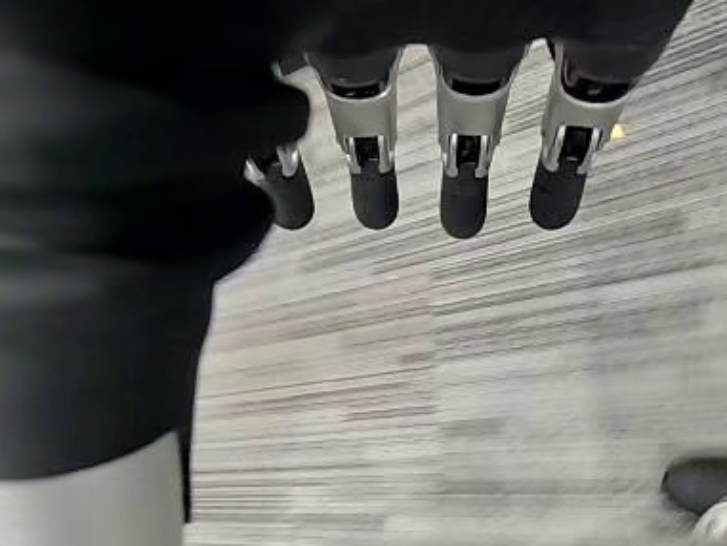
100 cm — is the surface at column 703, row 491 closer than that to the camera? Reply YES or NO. YES
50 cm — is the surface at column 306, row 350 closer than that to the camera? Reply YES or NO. NO
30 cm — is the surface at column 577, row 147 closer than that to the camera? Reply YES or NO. YES
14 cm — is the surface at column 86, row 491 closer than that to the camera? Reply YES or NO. YES
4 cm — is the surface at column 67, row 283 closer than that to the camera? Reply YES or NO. NO
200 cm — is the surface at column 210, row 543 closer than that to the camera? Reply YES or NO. YES
